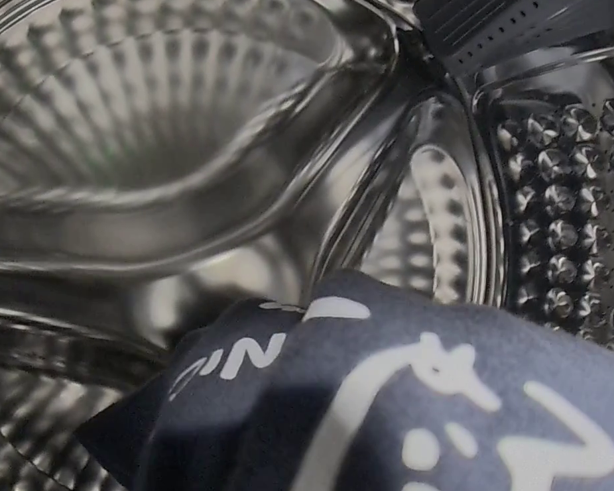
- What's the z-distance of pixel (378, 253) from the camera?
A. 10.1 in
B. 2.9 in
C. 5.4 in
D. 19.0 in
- A
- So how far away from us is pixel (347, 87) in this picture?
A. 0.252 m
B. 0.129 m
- A
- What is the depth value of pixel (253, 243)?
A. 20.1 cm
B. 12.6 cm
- A
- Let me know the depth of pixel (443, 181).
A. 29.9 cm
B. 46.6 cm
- A
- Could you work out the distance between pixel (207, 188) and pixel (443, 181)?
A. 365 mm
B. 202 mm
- B
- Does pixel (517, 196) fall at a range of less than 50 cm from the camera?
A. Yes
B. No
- A
